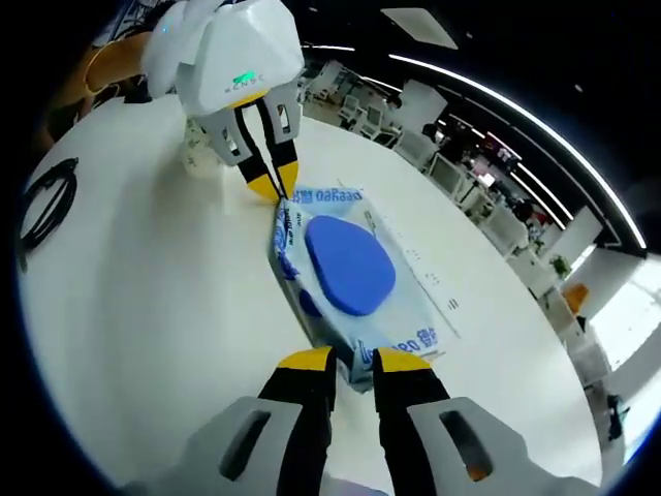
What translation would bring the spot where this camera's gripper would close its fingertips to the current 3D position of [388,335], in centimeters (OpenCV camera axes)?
(1.8, 0.9, 3.0)

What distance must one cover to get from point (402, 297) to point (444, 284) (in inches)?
4.71

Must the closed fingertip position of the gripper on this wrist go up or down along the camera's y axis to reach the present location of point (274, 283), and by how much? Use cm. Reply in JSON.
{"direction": "up", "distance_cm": 3.1}

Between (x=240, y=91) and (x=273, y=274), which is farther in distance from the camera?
(x=273, y=274)

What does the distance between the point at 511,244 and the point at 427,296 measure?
2.528 meters

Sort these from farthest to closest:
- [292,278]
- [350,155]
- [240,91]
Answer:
1. [350,155]
2. [292,278]
3. [240,91]

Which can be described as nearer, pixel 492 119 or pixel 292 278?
pixel 292 278

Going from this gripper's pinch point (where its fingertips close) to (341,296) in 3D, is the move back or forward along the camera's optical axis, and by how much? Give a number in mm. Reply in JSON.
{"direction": "forward", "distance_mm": 33}

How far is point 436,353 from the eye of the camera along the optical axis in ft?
0.589

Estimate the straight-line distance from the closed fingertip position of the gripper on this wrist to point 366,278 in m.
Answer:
0.066

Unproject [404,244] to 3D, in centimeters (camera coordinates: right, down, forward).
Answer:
(7.5, -1.0, 30.3)

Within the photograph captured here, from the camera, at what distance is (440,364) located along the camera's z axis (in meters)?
0.175

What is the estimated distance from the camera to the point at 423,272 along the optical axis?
0.276 metres

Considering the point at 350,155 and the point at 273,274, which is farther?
the point at 350,155

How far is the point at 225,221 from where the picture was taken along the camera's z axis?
0.558 ft

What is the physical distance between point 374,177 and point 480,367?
41.8 cm

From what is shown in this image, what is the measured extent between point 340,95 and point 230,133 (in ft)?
18.388

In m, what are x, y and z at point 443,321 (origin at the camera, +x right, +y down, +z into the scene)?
(0.104, 0.079, 0.223)

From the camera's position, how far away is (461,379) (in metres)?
0.171

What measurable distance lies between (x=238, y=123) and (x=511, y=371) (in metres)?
0.434

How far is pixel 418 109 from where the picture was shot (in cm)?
404.9

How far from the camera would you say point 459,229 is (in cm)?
53.4

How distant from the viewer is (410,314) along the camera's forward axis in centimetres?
18.2

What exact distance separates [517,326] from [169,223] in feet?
1.825

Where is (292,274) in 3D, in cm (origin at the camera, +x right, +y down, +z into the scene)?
(-4.3, 1.7, 15.6)

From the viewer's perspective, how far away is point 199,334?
0.100 metres

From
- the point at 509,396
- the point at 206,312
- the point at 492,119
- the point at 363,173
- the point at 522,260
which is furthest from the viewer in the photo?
the point at 492,119
